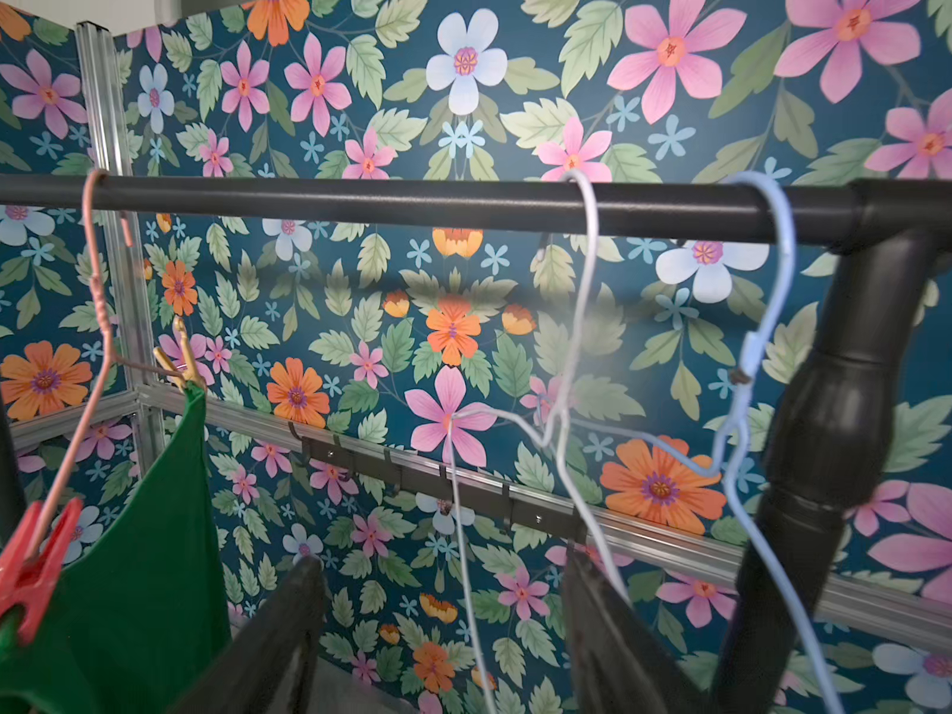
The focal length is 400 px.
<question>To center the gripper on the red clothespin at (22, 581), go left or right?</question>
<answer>Left.</answer>
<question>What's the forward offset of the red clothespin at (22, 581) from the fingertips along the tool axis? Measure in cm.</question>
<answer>3.9 cm.</answer>
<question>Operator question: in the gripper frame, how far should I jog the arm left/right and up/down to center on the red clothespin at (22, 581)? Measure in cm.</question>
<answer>Left by 16.2 cm, then down by 5.9 cm.</answer>
